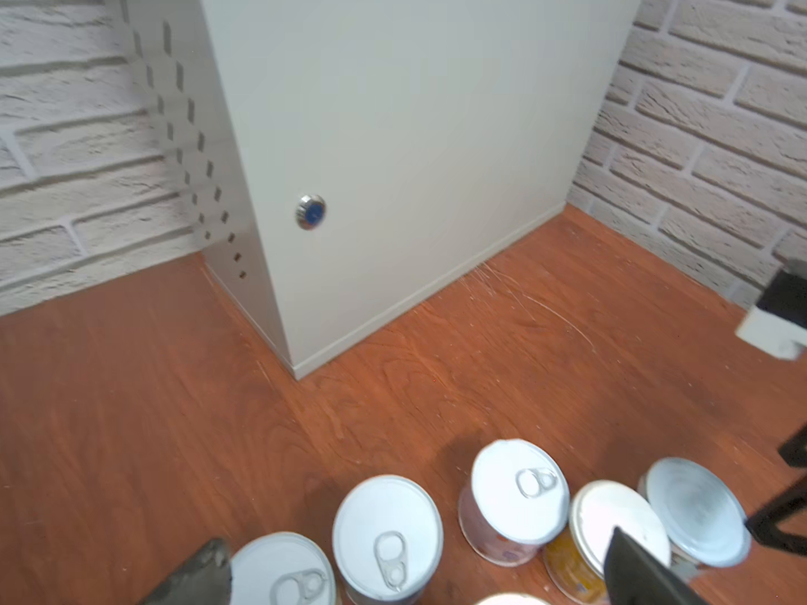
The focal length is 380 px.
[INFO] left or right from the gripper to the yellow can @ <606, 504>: Right
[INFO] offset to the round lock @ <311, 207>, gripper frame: Left by 0.079 m, then up by 0.041 m, then forward by 0.242 m
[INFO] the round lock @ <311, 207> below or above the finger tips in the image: Above
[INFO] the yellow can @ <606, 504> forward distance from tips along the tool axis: 0.131 m
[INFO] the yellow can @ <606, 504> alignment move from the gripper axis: Right by 0.138 m, then down by 0.135 m
